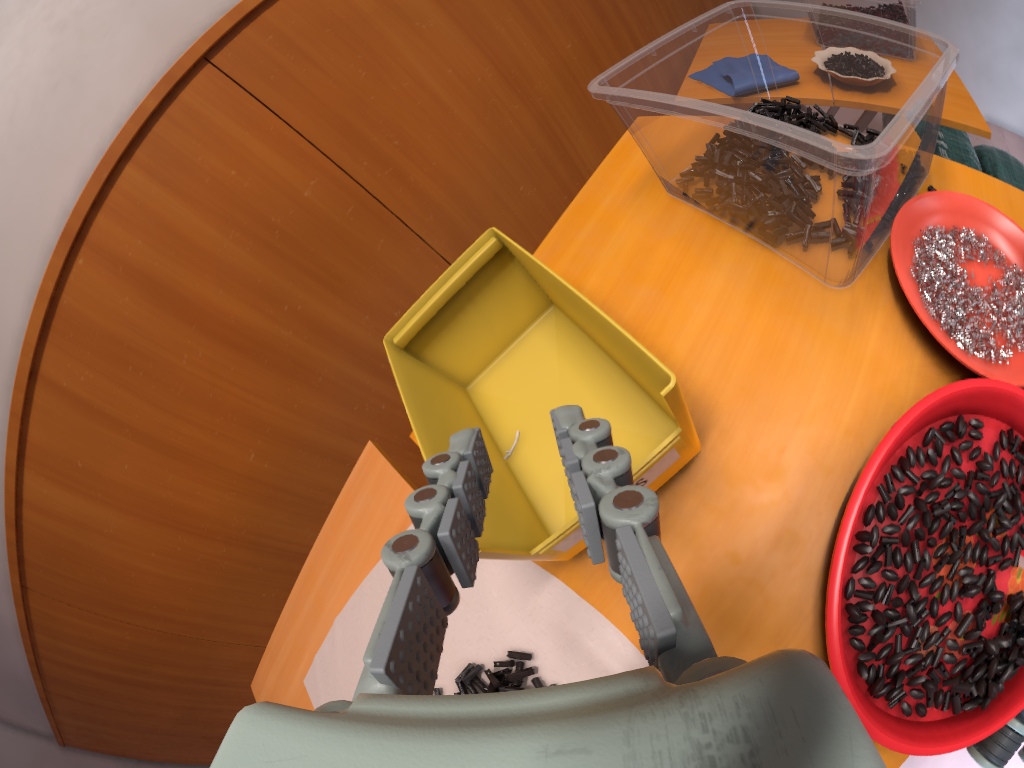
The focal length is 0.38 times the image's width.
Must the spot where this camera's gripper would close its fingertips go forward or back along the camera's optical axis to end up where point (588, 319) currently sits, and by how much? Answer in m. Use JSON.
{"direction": "forward", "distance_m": 0.132}

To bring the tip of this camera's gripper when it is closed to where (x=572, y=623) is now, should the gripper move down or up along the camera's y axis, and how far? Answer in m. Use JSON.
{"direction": "down", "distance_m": 0.158}

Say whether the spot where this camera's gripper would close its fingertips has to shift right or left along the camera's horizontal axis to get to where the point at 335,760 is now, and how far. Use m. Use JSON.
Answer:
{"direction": "left", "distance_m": 0.024}

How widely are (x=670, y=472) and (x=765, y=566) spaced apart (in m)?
0.101

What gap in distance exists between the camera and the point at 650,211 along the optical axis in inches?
15.71

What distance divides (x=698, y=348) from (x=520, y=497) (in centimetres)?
20.0

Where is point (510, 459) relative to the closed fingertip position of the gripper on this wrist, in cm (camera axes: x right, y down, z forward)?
(-0.5, 4.2, 21.6)

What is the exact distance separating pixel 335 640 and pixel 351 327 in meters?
0.476

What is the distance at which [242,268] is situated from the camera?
0.444m

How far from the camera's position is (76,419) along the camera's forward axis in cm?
31.3

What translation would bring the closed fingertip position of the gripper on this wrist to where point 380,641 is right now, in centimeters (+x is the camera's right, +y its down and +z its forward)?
(-3.0, 2.1, -8.5)

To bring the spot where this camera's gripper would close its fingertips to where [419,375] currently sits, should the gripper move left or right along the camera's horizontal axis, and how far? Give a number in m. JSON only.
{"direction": "left", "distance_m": 0.091}

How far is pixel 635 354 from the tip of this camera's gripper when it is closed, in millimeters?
109

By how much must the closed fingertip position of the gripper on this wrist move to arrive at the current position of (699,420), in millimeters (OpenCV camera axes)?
(144, -1, 132)

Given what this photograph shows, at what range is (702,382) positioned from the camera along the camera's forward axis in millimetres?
290

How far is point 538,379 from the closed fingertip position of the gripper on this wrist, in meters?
0.242

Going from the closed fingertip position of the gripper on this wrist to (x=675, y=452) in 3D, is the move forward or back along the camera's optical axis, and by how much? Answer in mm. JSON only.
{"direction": "forward", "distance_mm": 85}

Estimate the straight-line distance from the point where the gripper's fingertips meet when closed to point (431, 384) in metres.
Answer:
0.233

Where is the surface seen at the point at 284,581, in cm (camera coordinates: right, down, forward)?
(-50.0, 43.4, 66.8)

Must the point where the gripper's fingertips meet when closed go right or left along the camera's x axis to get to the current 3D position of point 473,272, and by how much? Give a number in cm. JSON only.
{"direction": "left", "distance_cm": 3.9}
